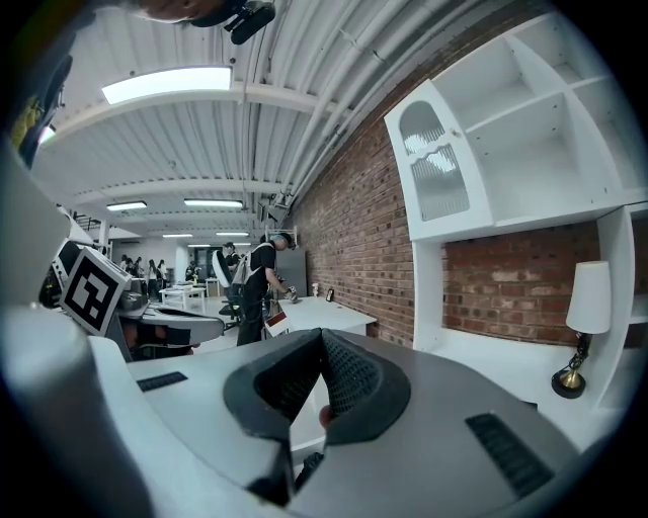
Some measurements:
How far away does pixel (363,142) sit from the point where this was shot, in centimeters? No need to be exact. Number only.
121

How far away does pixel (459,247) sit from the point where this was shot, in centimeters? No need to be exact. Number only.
61

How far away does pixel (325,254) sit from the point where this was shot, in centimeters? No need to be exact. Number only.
200

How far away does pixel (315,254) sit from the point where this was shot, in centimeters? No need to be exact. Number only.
234

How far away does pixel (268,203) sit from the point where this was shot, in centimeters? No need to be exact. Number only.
339

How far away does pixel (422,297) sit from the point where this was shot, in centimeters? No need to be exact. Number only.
55

